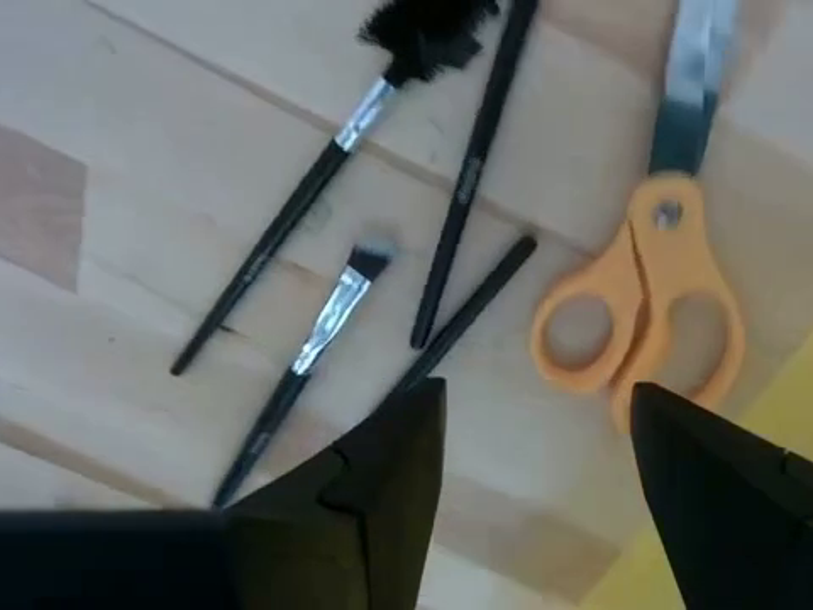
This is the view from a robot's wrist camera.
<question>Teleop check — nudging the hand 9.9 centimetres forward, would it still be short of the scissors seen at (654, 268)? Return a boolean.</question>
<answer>False</answer>
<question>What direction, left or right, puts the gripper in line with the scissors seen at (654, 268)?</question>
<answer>Right.</answer>
